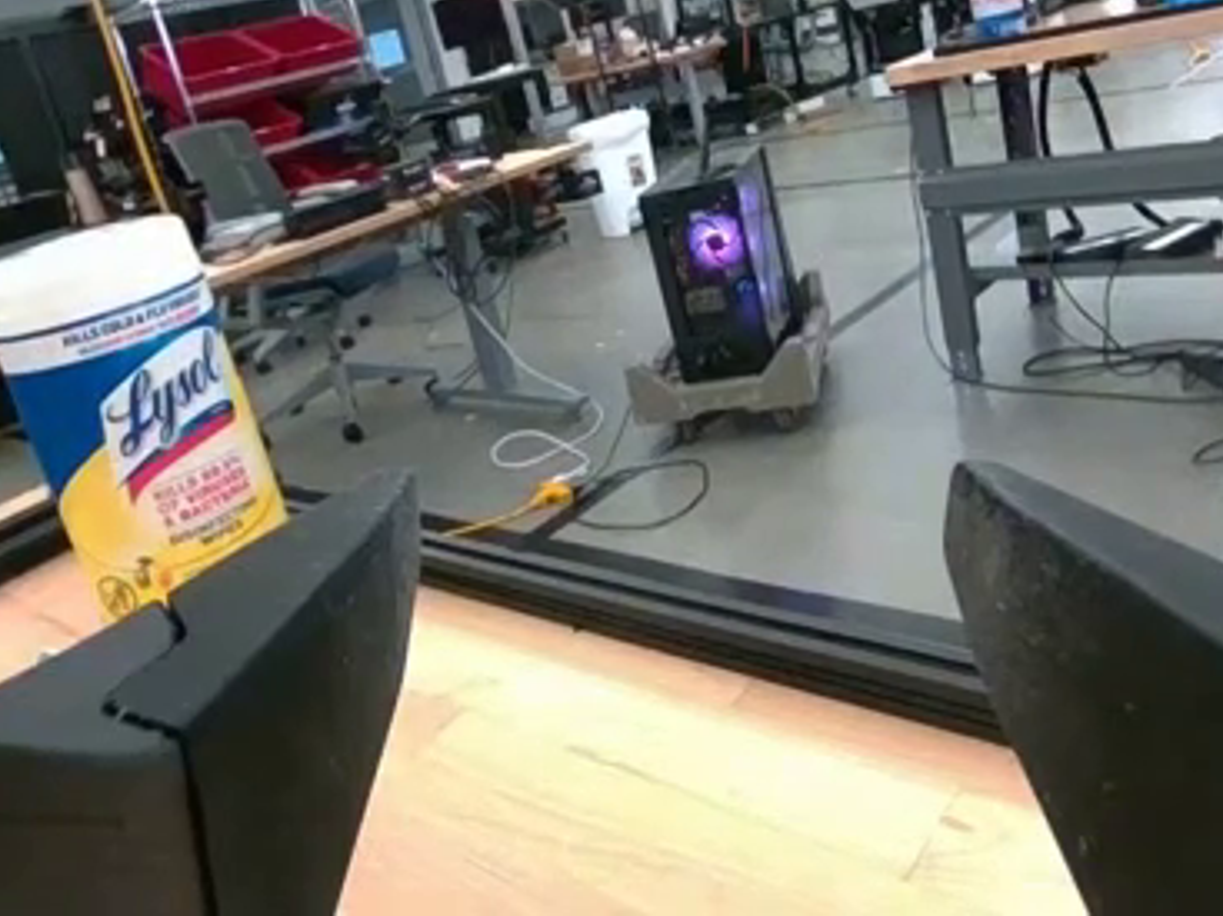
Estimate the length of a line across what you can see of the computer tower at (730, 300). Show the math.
Physical span ≈ 49.3 cm
Edges: (701, 172), (747, 374)
Span in the image = √((747 - 701)² + (374 - 172)²) = 207 px
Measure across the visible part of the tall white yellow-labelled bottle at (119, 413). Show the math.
Physical span ≈ 9.8 cm
Edges: (34, 446), (233, 370)
Span in the image = √((233 - 34)² + (446 - 370)²) = 213 px
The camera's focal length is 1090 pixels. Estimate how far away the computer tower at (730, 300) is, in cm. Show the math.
Distance = focal length × physical span / span in the image = 1090 × 49.3 / 207 = 259.6 cm
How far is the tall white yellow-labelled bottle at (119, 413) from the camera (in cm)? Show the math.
Distance = focal length × physical span / span in the image = 1090 × 9.8 / 213 = 50.2 cm
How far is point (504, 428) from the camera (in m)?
3.09
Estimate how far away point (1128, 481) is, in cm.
202.4
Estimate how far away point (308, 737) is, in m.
0.08
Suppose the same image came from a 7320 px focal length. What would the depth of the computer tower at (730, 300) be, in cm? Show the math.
Distance = focal length × physical span / span in the image = 7320 × 49.3 / 207 = 1743.4 cm
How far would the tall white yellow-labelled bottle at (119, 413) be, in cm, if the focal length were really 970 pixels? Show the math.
Distance = focal length × physical span / span in the image = 970 × 9.8 / 213 = 44.6 cm
